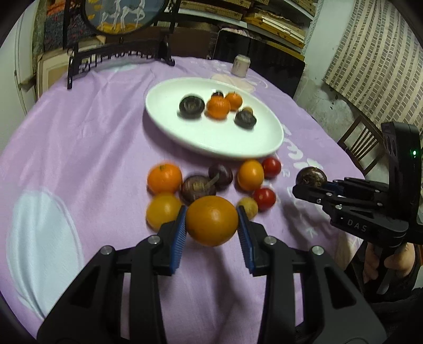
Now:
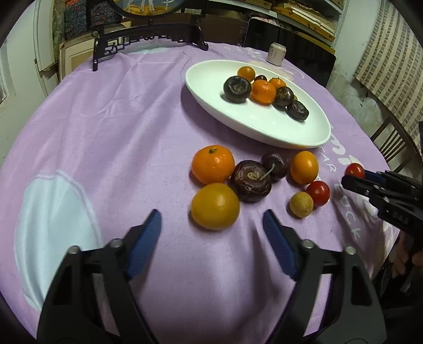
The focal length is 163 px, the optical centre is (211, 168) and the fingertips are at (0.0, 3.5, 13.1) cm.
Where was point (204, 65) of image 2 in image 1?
[163, 86]
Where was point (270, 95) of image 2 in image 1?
[224, 110]
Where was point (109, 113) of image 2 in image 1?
[81, 134]
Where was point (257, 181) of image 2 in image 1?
[200, 191]
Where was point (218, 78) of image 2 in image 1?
[176, 98]
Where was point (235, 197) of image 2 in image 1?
[180, 205]
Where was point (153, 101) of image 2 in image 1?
[118, 123]
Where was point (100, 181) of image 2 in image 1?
[76, 196]
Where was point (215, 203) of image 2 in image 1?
[163, 211]
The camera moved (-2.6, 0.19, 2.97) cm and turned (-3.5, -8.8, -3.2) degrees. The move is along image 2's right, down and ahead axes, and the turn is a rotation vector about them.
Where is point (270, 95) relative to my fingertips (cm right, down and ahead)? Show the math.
In image 1: (224, 110)
Lens distortion: too large to triangulate
Depth: about 23.6 cm
Right of the camera: about 9.7 cm
Down from the camera: about -11.9 cm
From the fingertips = (right, down, depth) - fingertips = (9.7, -11.9, 23.6) - (0.0, 3.5, 13.1) = (9.7, -15.4, 10.5) cm
Would closing now pinch that exact spot? no
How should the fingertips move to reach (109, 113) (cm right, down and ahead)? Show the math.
In image 1: (81, 134)
Lens distortion: too large to triangulate
Depth: about 18.7 cm
Right of the camera: about -14.5 cm
Down from the camera: about -7.7 cm
From the fingertips = (right, down, depth) - fingertips = (-14.5, -7.7, 18.7) - (0.0, 3.5, 13.1) = (-14.5, -11.2, 5.6) cm
Would closing now pinch that exact spot? no
